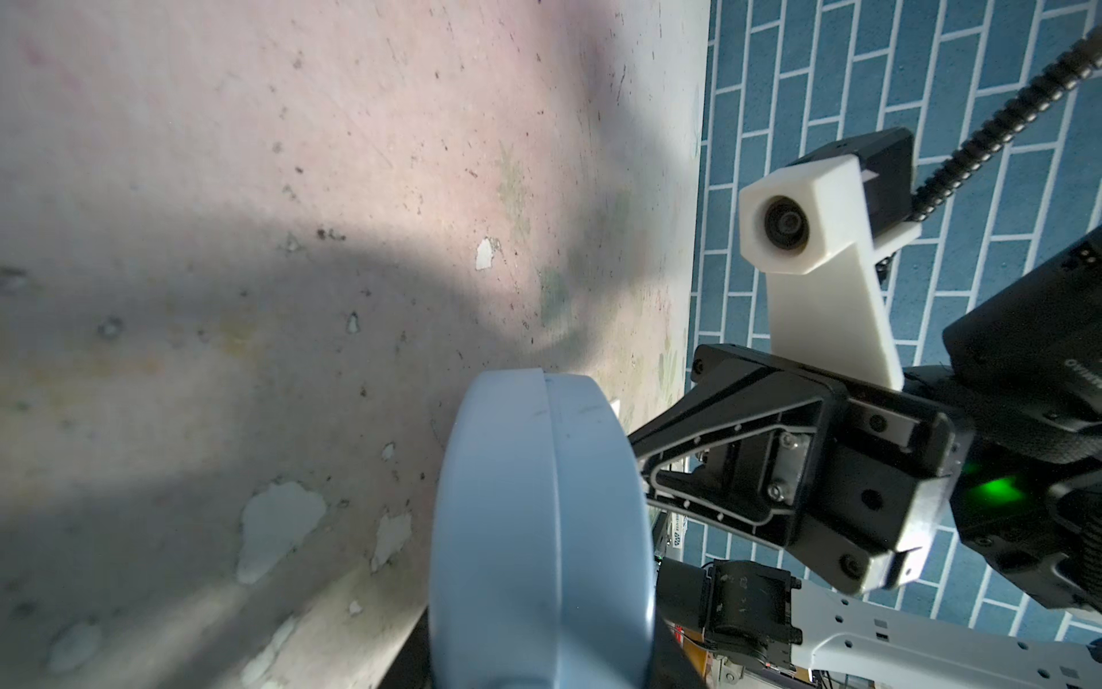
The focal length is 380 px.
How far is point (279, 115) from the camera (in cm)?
7.7
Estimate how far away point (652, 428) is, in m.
0.165
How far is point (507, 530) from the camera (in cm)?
7.0
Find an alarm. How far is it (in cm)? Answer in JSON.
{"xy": [537, 524], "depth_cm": 7.1}
